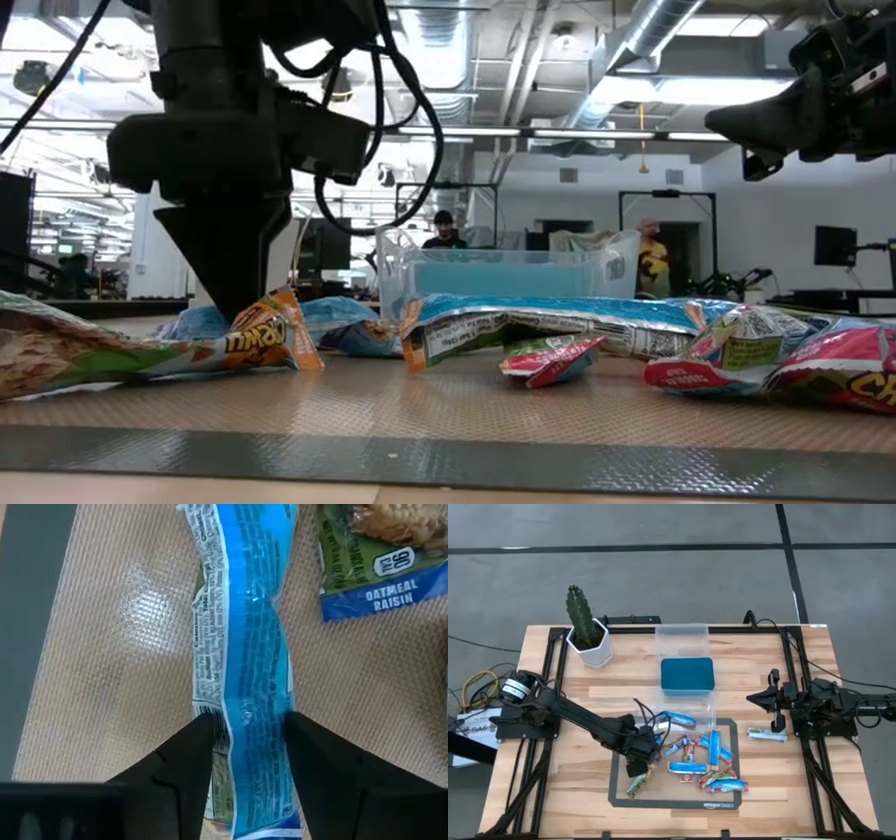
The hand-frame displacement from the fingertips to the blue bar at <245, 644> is 0.4 cm to the left, 3.1 cm up and 0.1 cm back.
